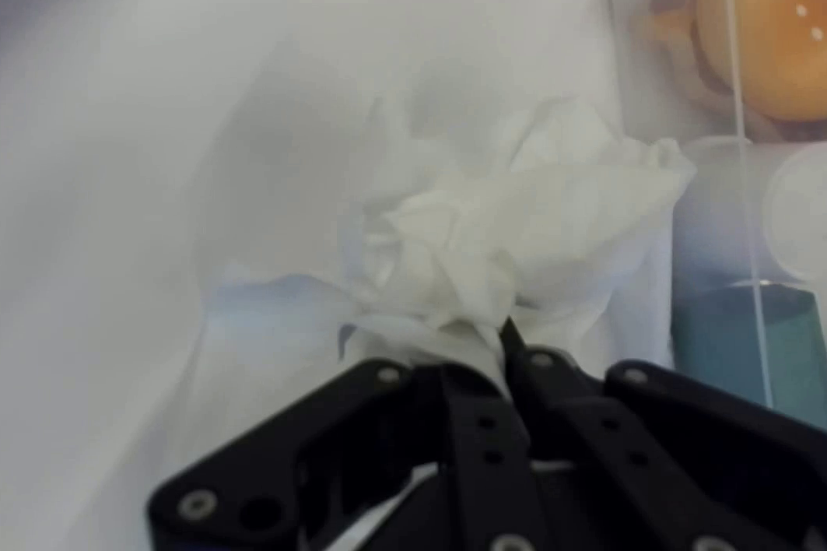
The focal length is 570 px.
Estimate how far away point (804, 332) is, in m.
0.173
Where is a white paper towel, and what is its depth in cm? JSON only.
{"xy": [512, 221], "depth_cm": 14.3}
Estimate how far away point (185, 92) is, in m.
0.168
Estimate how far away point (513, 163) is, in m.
0.151
